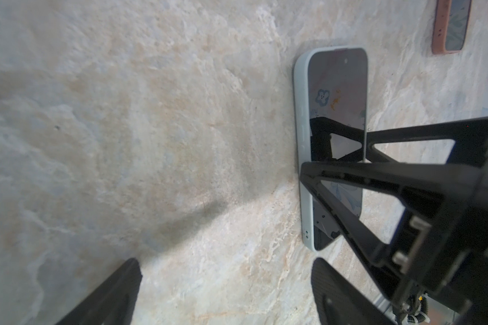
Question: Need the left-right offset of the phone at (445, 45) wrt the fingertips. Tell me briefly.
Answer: Around 26.0 cm right.

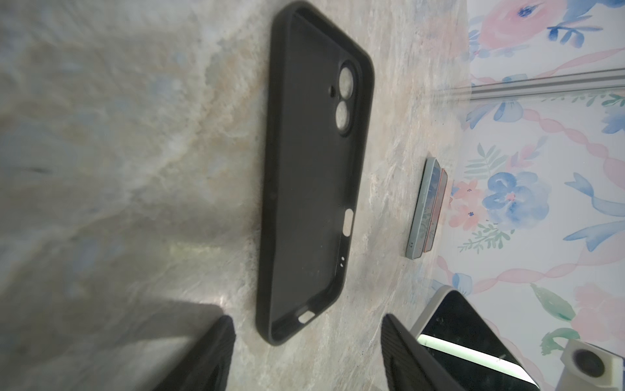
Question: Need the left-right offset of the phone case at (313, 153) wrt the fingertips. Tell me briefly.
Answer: Around 0.5 cm right.

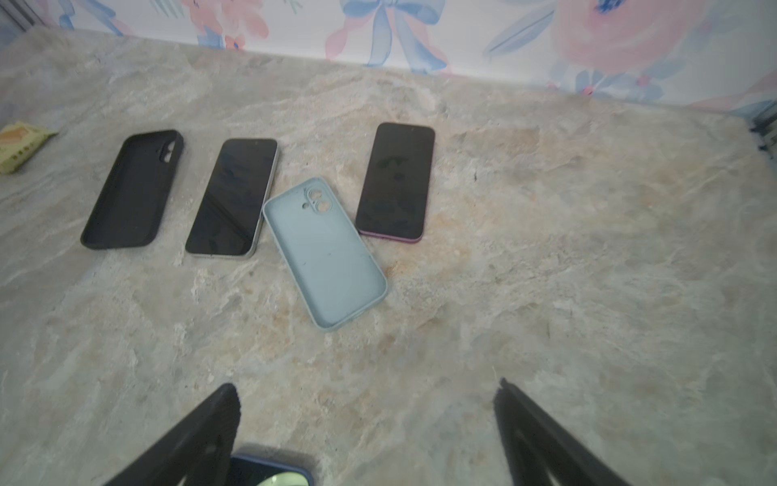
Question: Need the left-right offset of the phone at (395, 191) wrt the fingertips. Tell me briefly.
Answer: Around 3.2 cm right.

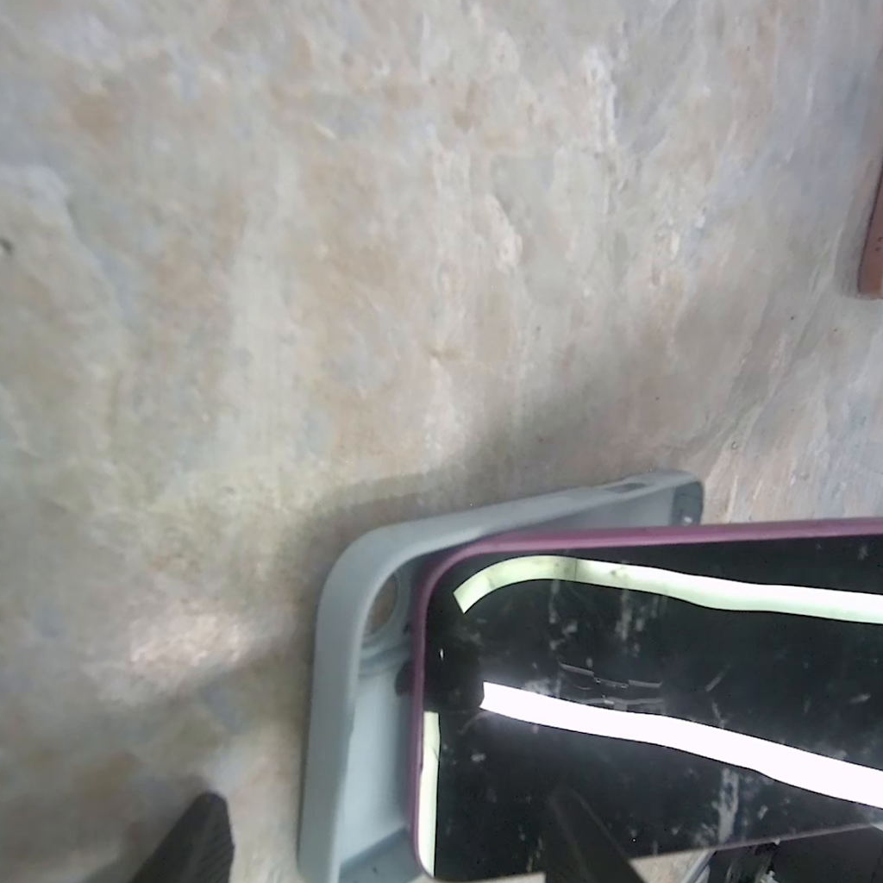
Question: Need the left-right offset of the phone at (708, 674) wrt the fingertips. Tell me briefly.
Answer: Around 6.9 cm right.

